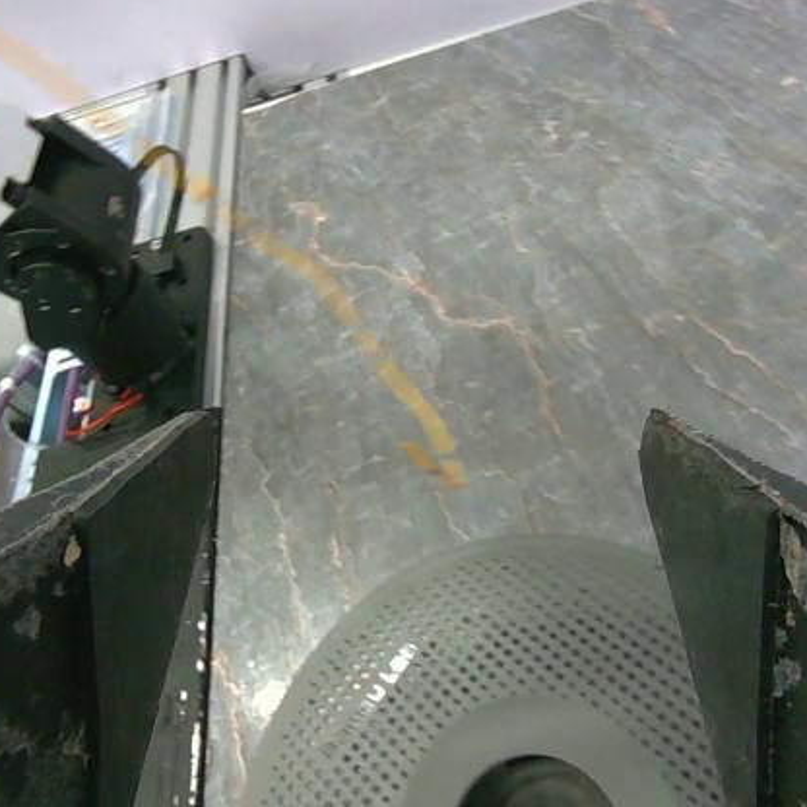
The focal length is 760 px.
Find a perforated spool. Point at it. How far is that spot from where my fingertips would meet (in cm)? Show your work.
Where the fingertips would meet: at (423, 435), depth ≈ 14.9 cm
Perforated spool: at (497, 641), depth ≈ 26.0 cm
Ahead = object depth - fingertip depth = 26.0 - 14.9 = 11.1 cm
Right of the fingertips ≈ 2.4 cm
Down from the fingertips ≈ 8.5 cm
Straight-line distance = sqrt(ahead^2 + right^2 + down^2) = sqrt(11.1^2 + 2.4^2 + 8.5^2) = 14.2 cm
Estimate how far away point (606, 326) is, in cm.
40.1
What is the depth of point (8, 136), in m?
0.343
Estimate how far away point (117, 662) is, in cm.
10.5
